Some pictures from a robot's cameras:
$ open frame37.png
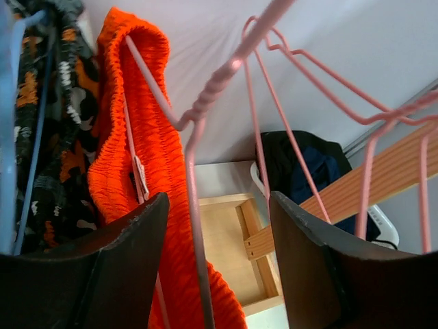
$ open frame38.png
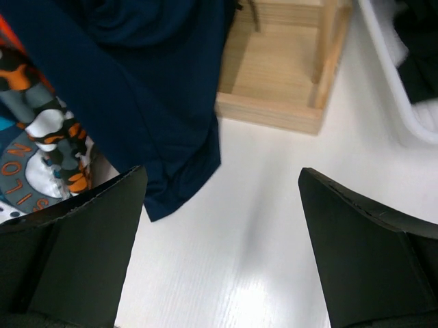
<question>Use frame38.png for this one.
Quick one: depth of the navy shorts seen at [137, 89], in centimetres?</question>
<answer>31cm.</answer>
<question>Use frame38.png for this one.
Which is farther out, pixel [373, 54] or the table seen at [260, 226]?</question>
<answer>Pixel [373, 54].</answer>
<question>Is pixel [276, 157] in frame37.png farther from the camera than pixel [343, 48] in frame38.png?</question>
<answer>Yes.</answer>
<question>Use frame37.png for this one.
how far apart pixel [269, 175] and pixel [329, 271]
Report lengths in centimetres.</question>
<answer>52cm.</answer>
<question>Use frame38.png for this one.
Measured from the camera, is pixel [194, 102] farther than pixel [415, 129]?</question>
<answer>Yes.</answer>
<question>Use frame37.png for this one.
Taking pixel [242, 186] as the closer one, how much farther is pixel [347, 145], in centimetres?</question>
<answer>19cm.</answer>
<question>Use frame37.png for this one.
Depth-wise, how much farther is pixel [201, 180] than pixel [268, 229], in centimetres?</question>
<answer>14cm.</answer>
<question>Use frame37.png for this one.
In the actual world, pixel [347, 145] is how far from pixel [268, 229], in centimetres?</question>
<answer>52cm.</answer>
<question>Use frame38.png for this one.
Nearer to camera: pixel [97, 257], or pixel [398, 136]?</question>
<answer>Pixel [97, 257].</answer>
